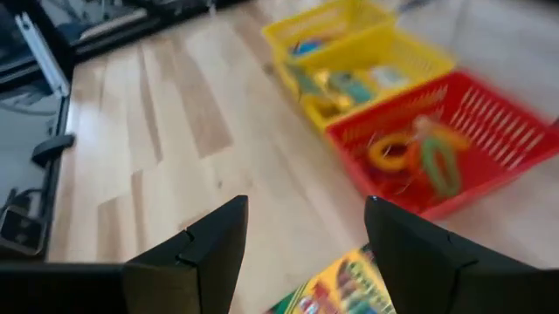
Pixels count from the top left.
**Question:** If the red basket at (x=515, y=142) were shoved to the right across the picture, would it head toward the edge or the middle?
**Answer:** the edge

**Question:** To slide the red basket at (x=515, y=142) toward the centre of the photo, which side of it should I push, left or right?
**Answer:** right

